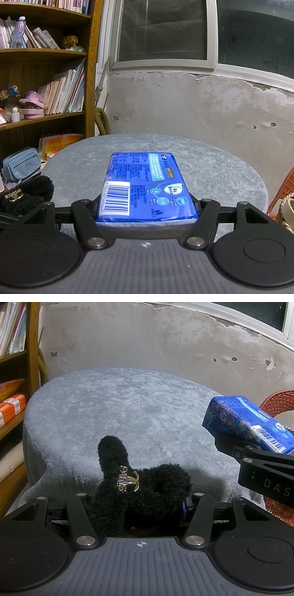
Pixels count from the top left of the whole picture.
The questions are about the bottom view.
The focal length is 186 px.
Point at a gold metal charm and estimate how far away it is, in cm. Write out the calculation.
Position in the image: (128, 478)
Edges: (118, 478), (139, 482)
Size in the image = sqrt((139 - 118)**2 + (482 - 478)**2) = 21 px
Physical size ~ 1.4 cm
Depth = focal length * physical size / size in the image = 186 * 1.4 / 21 = 12.4 cm
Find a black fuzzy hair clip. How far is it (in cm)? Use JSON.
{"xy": [142, 497], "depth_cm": 10.6}
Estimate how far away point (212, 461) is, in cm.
28.0
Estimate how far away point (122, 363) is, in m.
1.01
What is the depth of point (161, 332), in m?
0.88
